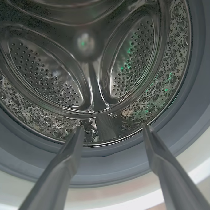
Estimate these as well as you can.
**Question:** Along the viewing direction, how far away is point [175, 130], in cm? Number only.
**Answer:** 21.3

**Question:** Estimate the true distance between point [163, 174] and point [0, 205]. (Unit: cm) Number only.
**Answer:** 24.1

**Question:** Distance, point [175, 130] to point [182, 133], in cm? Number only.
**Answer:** 1.2

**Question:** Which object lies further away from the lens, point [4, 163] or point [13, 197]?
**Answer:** point [13, 197]

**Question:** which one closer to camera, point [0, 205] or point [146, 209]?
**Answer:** point [0, 205]

